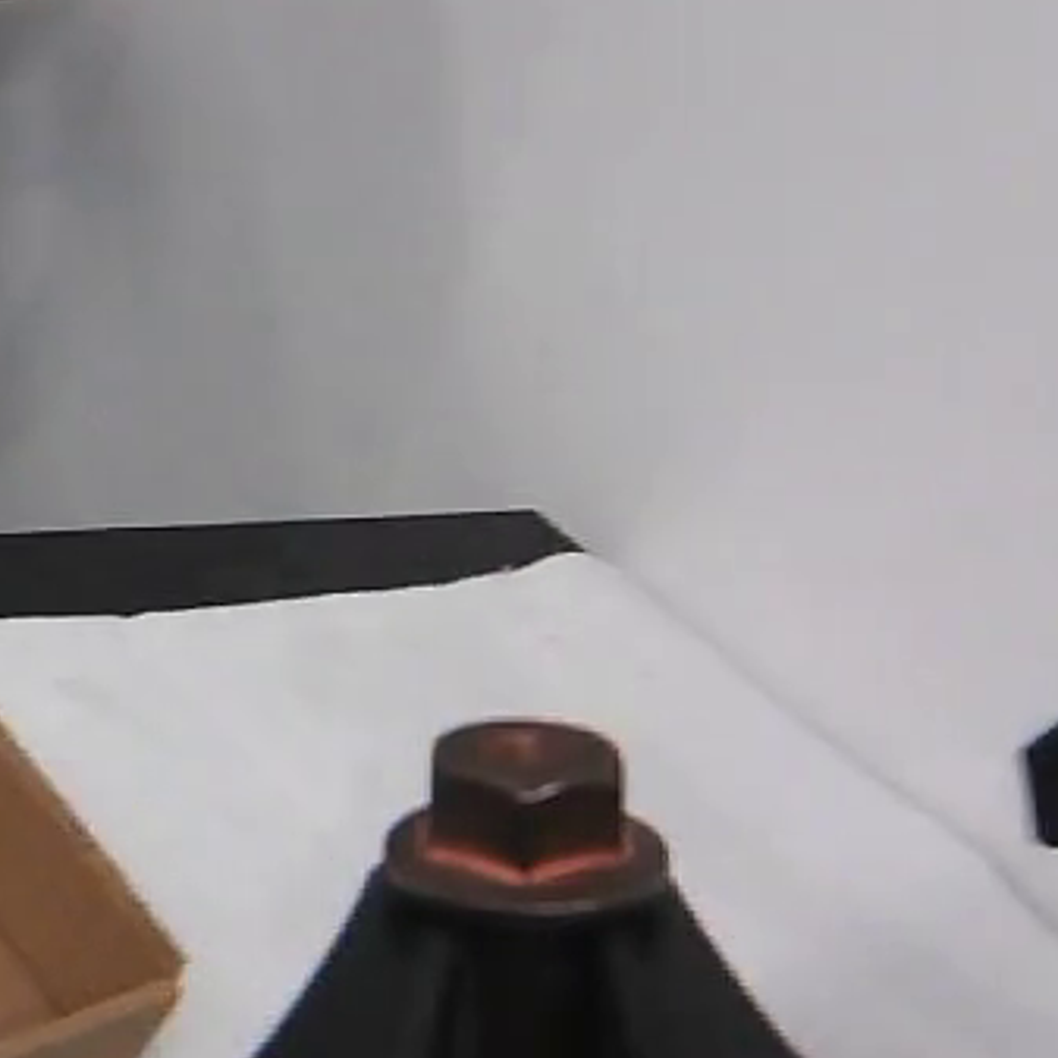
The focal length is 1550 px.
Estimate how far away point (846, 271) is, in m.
0.816
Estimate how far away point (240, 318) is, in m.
1.116
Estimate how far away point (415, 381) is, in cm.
101.9
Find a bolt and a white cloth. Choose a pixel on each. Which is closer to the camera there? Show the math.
Bolt: at (529, 795), depth ≈ 10.5 cm
White cloth: at (243, 748), depth ≈ 59.0 cm
Compare the depths: 10.5 < 59.0
Closer: bolt
